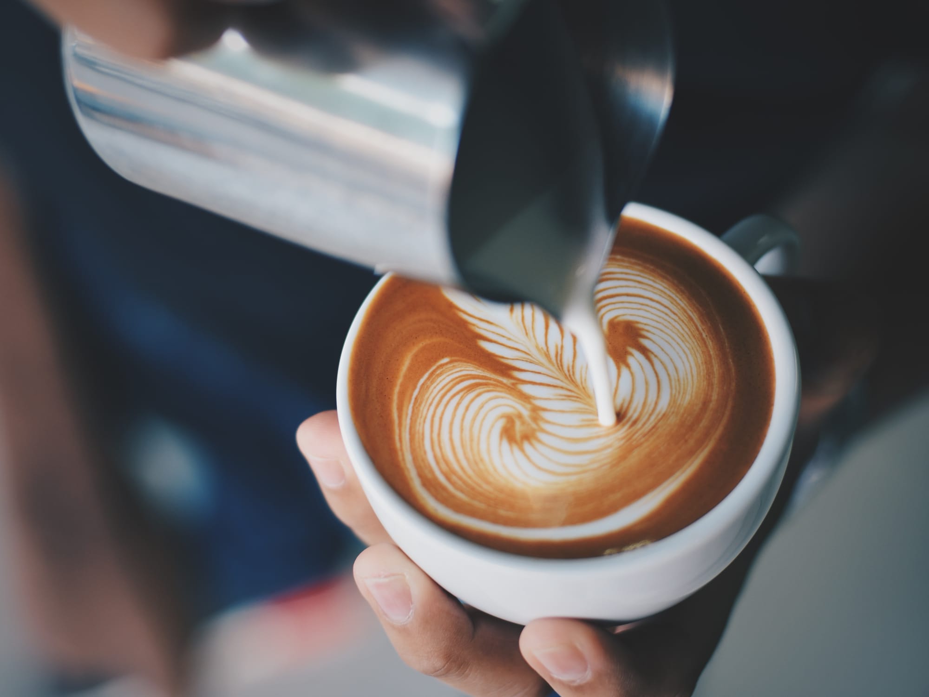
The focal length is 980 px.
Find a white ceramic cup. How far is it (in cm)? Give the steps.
Location: (630, 568)
Opposite edges: (459, 597), (793, 345)
Size in the image = sqrt((793 - 459)^2 + (597 - 345)^2) = 418 px
Physical size: about 9.2 cm
Distance = focal length * physical size / size in the image = 980 * 9.2 / 418 = 21.6 cm
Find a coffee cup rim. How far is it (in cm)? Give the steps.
Location: (685, 533)
Opposite edges: (366, 492), (797, 373)
Size in the image = sqrt((797 - 366)^2 + (492 - 373)^2) = 447 px
Physical size: about 10.1 cm
Distance = focal length * physical size / size in the image = 980 * 10.1 / 447 = 22.1 cm
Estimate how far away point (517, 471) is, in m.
0.231
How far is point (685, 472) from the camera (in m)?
0.223
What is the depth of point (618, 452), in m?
0.232
